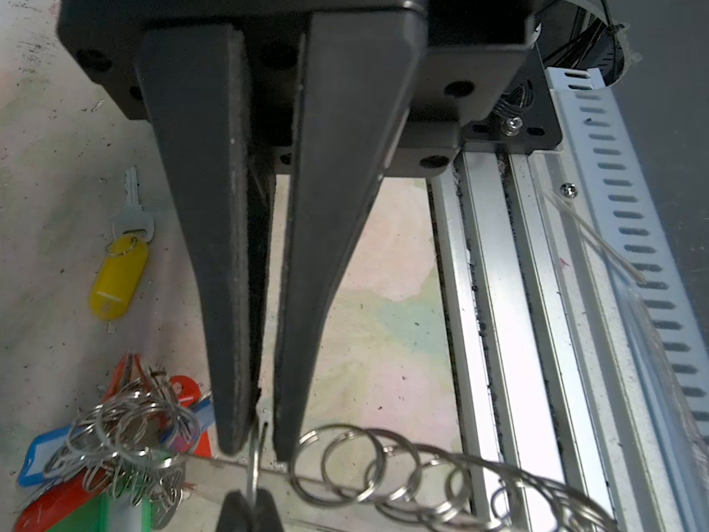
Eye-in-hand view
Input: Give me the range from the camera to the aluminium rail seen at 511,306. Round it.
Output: around 27 centimetres
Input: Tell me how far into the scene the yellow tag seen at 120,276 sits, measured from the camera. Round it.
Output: around 21 centimetres
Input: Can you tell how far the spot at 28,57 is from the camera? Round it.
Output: around 26 centimetres
